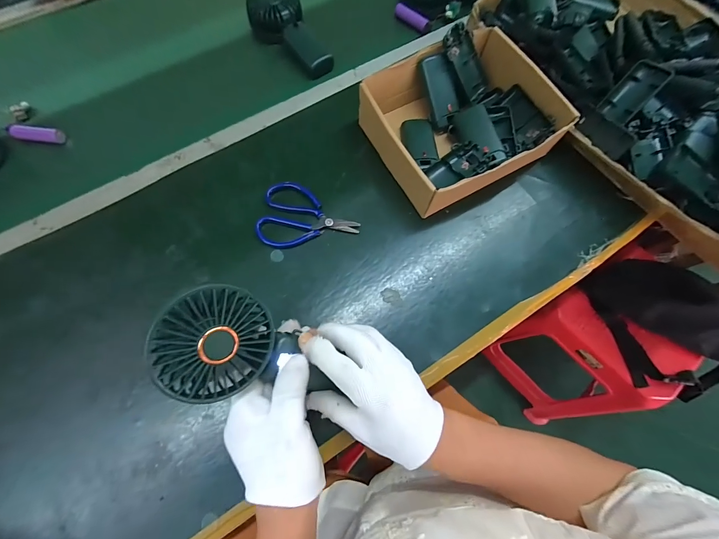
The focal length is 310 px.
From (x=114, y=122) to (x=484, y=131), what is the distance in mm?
539

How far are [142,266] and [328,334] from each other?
0.864ft

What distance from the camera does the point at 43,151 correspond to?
1.477 feet

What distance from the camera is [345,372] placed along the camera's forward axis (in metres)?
0.273

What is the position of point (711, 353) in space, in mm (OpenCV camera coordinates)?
(679, 162, 602)

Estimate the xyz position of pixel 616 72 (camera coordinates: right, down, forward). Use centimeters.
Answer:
(34.8, -26.7, 42.3)

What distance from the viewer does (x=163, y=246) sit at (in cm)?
39.3

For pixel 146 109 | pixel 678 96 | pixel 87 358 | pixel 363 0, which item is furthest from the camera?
pixel 363 0

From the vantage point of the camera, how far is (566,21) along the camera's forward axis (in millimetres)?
462

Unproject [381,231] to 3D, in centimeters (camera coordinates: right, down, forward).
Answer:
(2.9, -4.8, 40.0)

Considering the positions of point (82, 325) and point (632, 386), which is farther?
point (632, 386)

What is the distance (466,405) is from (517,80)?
47.3cm

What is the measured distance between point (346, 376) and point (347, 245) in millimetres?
175

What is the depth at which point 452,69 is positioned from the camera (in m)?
0.410

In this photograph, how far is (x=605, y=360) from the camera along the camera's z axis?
612 millimetres

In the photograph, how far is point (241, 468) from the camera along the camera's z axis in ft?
0.810

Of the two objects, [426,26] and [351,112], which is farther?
[426,26]

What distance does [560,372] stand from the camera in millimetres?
1043

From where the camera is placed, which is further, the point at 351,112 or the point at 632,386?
the point at 632,386

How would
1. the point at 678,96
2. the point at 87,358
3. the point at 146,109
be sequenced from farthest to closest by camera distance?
1. the point at 146,109
2. the point at 678,96
3. the point at 87,358

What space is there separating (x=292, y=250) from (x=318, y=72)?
300 mm

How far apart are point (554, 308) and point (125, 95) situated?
84.6 cm

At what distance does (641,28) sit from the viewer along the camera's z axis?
40.6 cm
